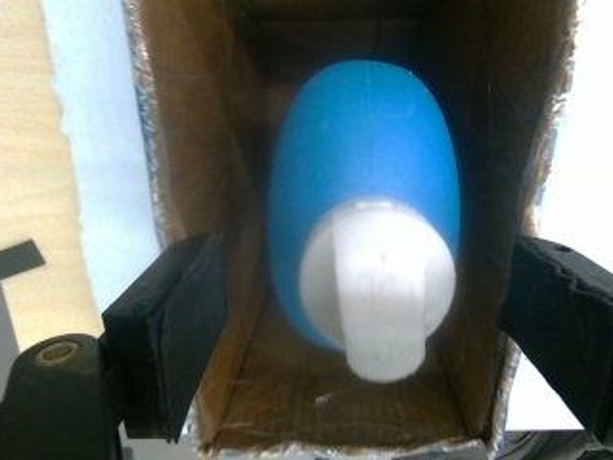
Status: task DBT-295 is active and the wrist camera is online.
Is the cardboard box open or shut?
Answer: Open at the top
please estimate depth for point [554, 43]
In inches, please. Answer in JSON.
Answer: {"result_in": 3.7}
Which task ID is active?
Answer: The active task ID is DBT-295.
In this picture, how far from the camera is the white pump cap at [378, 288], in inches? Answer in JSON.
Answer: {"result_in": 3.0}
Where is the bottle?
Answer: The bottle is inside the cardboard box.
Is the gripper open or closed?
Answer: The gripper is open.
